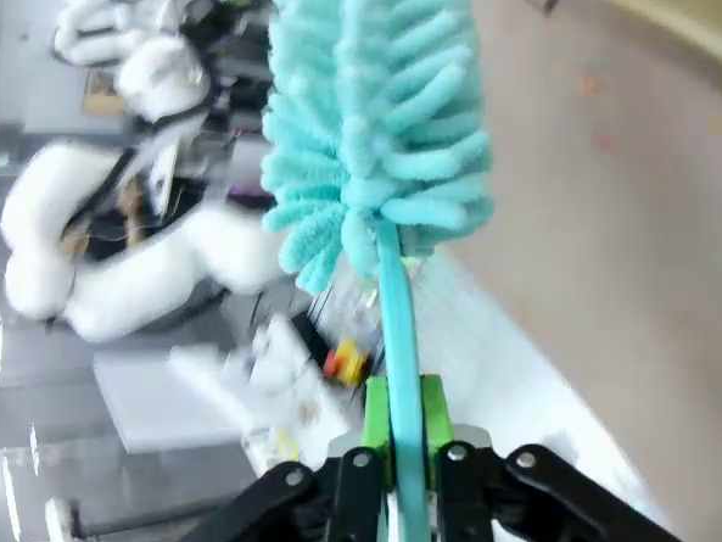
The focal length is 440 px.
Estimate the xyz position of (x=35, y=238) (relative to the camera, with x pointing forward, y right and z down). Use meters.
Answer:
(0.521, -0.470, -0.051)

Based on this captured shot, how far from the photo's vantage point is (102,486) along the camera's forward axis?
6.742 ft

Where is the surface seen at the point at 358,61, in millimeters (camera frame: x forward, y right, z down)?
(135, 0, -69)

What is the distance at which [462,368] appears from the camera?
2.530 ft

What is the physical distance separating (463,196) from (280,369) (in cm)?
94.2

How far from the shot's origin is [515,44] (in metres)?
0.489

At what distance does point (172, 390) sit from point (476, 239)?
713mm

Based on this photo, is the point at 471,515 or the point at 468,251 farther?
the point at 468,251

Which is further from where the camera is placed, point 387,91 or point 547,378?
point 547,378

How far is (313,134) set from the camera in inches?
5.76

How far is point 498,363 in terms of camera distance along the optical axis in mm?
707

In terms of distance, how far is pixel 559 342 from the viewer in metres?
0.485

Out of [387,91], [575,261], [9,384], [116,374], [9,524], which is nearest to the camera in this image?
[387,91]

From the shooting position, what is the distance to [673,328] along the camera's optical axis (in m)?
0.371

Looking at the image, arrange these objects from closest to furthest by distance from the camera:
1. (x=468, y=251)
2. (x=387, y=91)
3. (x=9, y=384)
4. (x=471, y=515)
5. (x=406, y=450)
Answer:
(x=471, y=515), (x=406, y=450), (x=387, y=91), (x=468, y=251), (x=9, y=384)

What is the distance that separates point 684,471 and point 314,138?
1.615 feet

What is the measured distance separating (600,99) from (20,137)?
18.481 ft

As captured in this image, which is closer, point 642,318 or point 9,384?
point 642,318

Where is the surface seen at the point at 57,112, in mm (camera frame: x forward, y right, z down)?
(4222, -3628, -1943)

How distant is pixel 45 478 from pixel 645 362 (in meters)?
2.832

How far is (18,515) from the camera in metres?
1.638

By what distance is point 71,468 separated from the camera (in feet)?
6.666
